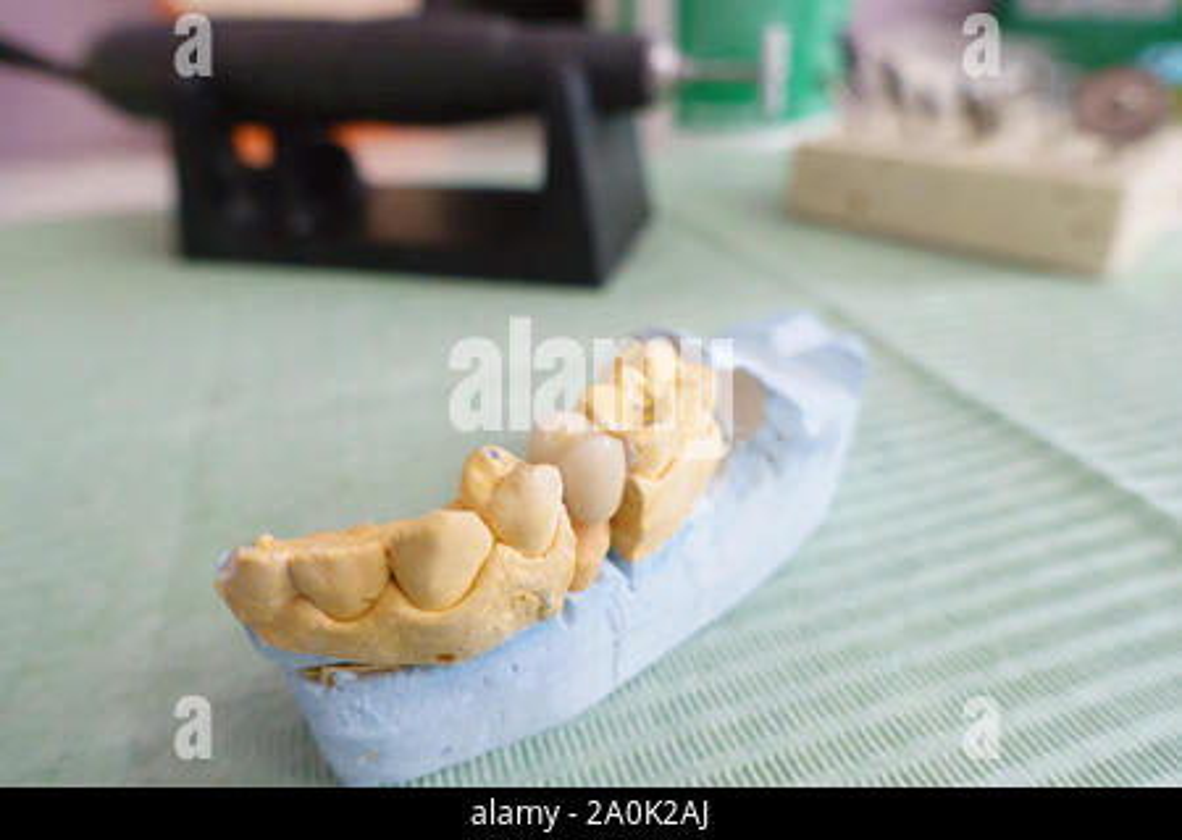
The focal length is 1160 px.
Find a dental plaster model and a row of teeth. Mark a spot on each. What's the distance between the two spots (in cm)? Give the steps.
Dental plaster model: at (542, 547), depth ≈ 10.6 cm
Row of teeth: at (497, 500), depth ≈ 10.4 cm
Difference across the image ≈ 0.6 cm
Depth difference = 10.6 − 10.4 = 0.2 cm
Total distance = √(difference across the image² + depth difference²) = √(0.6² + 0.2²) = 0.6 cm
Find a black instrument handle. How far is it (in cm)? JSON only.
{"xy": [371, 66], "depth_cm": 22.9}
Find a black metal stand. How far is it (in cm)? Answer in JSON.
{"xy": [413, 219], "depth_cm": 26.7}
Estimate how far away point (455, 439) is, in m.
0.176
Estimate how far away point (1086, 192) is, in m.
0.238
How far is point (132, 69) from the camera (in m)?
0.244
